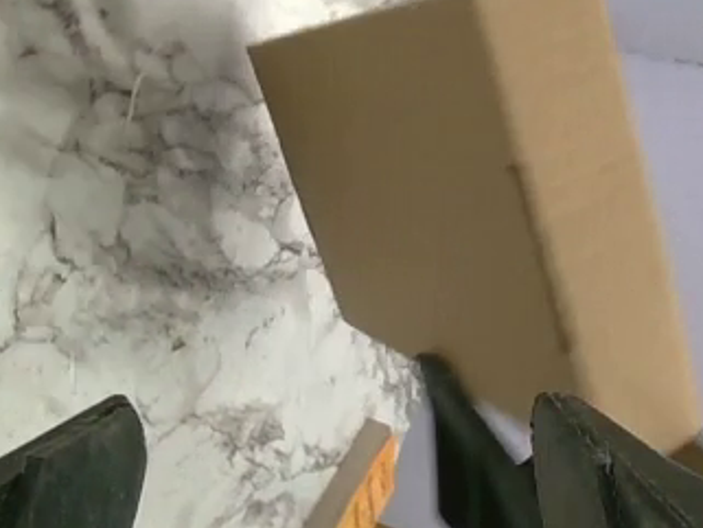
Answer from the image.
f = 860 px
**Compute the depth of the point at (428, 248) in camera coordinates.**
266 mm

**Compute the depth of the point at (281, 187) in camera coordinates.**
462 mm

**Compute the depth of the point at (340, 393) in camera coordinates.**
637 mm

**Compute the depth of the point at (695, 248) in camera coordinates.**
867 mm

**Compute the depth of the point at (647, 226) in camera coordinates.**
211 mm

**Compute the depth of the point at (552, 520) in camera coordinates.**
130 mm

